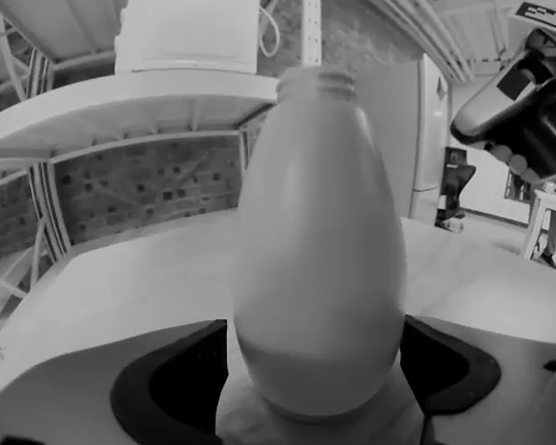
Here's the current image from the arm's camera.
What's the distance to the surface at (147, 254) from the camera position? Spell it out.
two hundred sixty-eight millimetres
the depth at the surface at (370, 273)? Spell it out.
sixty-one millimetres
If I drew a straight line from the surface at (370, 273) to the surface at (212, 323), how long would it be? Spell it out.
eighty-three millimetres
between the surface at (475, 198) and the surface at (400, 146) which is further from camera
the surface at (475, 198)
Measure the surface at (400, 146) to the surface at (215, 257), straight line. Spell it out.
one thousand two hundred fifty-two millimetres
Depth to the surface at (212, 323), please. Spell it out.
ninety-three millimetres
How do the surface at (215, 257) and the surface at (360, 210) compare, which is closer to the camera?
the surface at (360, 210)
